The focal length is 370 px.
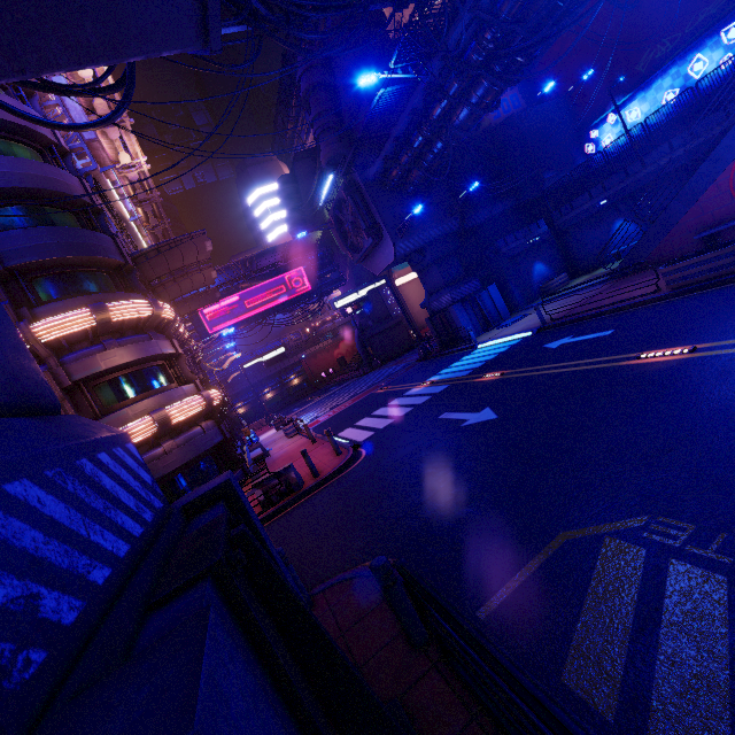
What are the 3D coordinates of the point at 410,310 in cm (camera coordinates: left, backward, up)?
(-547, -4672, 723)

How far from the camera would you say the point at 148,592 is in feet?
7.44

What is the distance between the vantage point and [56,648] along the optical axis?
60.1 inches

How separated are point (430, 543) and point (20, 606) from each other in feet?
18.7

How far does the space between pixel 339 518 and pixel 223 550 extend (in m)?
7.04

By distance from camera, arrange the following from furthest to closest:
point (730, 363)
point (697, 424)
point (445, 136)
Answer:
point (445, 136), point (730, 363), point (697, 424)

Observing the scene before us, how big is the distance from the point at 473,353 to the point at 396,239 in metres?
8.82

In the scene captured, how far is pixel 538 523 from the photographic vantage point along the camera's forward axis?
5387 millimetres

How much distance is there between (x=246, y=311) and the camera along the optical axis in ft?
130

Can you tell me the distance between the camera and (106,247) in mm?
16266

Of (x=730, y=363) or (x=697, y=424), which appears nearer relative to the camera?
(x=697, y=424)

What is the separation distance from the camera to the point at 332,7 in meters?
12.8

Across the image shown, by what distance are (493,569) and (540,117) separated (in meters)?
34.7

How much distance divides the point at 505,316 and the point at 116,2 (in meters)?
25.5

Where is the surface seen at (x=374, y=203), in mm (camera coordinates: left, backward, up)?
(-471, -23188, 10326)

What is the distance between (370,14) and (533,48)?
77.2 ft

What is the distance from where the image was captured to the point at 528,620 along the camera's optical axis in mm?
4020

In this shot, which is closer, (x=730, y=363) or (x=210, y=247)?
(x=730, y=363)

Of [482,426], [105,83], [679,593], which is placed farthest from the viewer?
[105,83]

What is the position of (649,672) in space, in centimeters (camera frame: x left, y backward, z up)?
(-235, -306, -254)

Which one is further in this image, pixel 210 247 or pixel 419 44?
pixel 210 247

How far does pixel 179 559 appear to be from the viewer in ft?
8.52

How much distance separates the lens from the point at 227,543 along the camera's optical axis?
2.61 m
